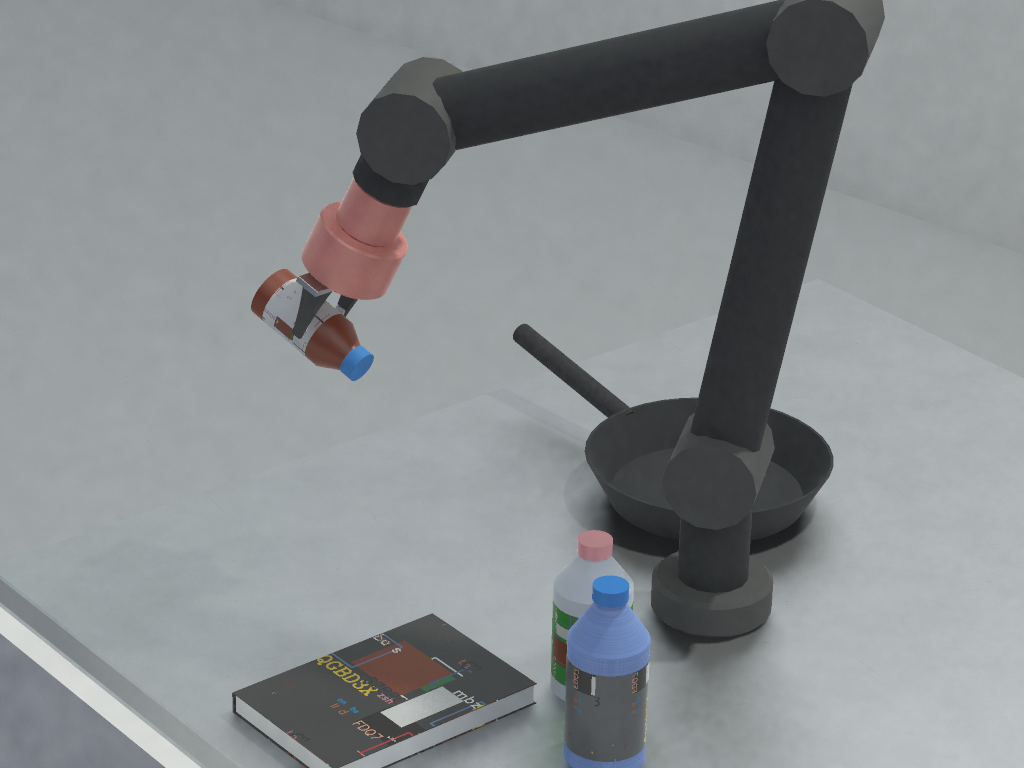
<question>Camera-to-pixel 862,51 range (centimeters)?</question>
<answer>Around 247 centimetres</answer>
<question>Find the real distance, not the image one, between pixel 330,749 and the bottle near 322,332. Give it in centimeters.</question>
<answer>Around 40 centimetres</answer>
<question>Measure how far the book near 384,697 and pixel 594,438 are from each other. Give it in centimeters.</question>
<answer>Around 48 centimetres</answer>
